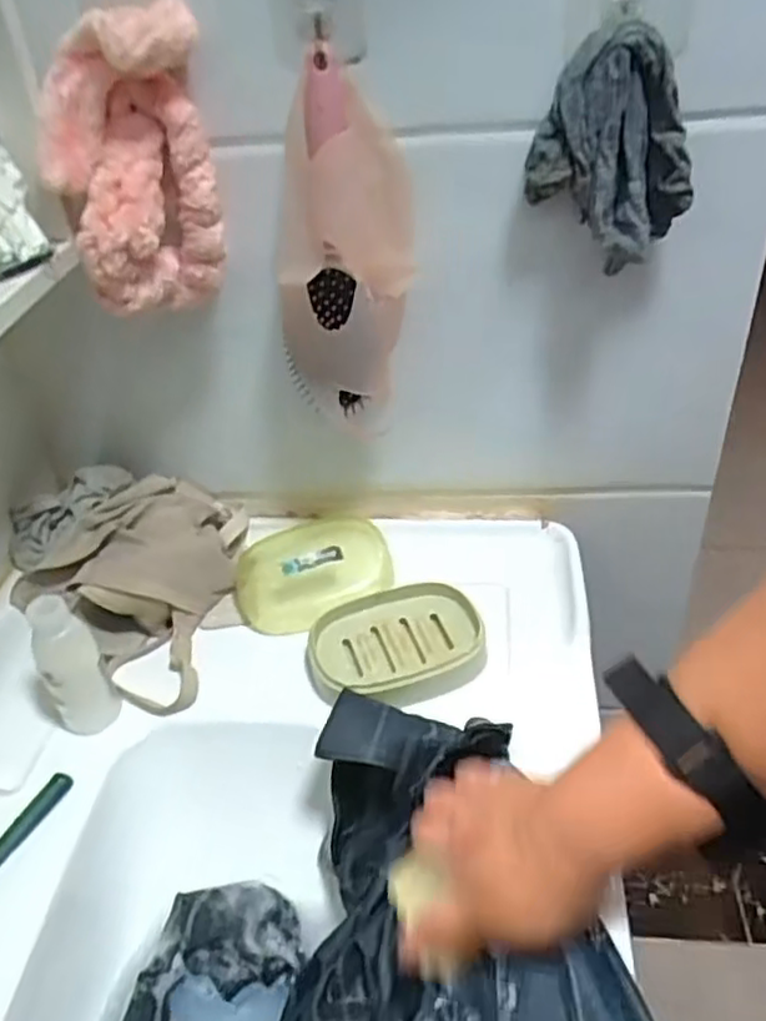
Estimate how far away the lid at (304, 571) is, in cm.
67.4
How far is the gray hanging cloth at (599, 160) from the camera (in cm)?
49.4
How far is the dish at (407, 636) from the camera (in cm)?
60.9
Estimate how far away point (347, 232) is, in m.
0.526
